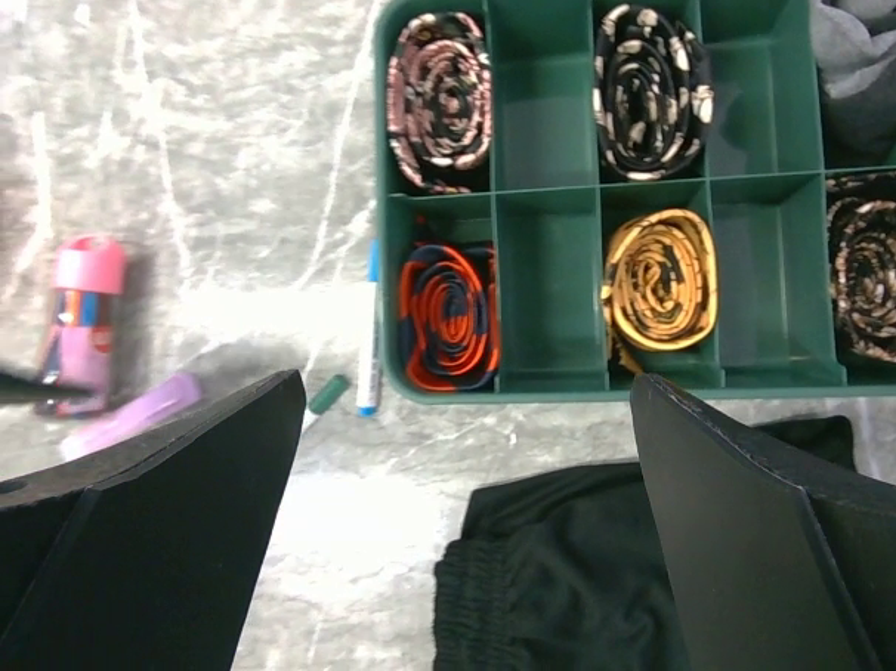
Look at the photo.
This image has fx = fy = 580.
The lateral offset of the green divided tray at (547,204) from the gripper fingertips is 43 mm to the right.
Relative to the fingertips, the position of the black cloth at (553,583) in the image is lower.
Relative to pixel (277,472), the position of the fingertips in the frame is higher.
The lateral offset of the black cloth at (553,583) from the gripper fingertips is 47 mm to the right.
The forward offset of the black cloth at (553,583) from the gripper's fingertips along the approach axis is 18 mm.
